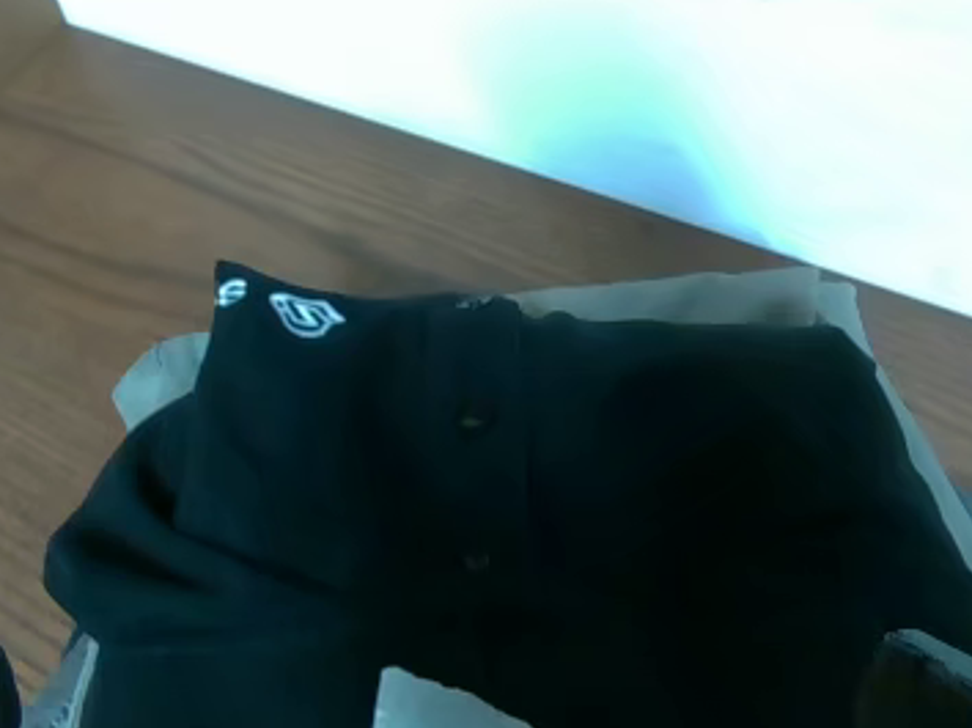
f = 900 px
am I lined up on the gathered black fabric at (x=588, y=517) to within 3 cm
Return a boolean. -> false
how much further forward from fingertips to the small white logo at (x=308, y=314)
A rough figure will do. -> About 17 cm, forward only.
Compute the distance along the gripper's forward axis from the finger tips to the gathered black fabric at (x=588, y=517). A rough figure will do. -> Roughly 12 cm.
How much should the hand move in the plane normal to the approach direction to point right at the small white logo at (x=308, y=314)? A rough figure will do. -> Move 4 cm left and 3 cm down.
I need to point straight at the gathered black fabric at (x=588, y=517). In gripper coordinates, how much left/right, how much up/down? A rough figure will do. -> Go 4 cm right and 6 cm down.
